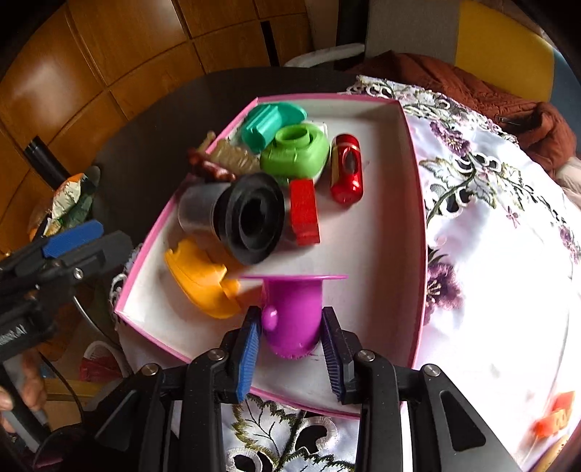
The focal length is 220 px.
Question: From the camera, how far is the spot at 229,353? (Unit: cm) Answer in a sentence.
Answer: Looking through the camera, the spot at 229,353 is about 8.0 cm away.

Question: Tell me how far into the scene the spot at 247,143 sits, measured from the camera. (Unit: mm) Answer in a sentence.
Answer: In this image, the depth of the spot at 247,143 is roughly 211 mm.

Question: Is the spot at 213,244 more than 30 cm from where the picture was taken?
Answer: No

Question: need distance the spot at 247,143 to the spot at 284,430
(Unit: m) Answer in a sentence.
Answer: The estimated distance from the spot at 284,430 to the spot at 247,143 is 0.251 m.

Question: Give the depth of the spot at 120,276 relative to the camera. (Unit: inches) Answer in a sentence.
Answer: Looking through the camera, the spot at 120,276 is about 7.0 in away.

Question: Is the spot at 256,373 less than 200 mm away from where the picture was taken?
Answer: Yes

